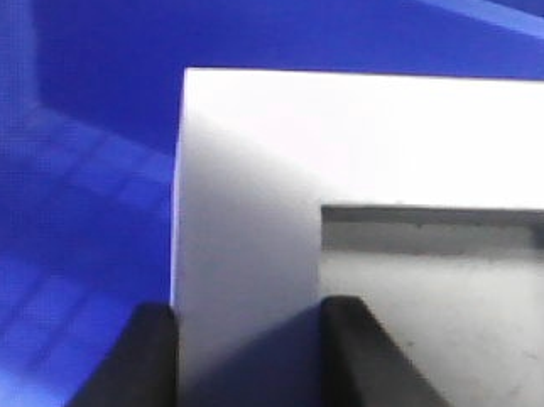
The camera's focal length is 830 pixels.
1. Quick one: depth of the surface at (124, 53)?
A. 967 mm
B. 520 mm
B.
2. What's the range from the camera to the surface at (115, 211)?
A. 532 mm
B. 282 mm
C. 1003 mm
A.
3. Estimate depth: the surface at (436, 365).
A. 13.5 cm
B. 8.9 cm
A.
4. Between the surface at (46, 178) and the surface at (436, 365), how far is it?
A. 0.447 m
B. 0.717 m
A.
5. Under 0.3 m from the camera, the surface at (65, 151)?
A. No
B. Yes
A.
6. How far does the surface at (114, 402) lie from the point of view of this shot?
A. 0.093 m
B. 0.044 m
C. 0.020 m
A.
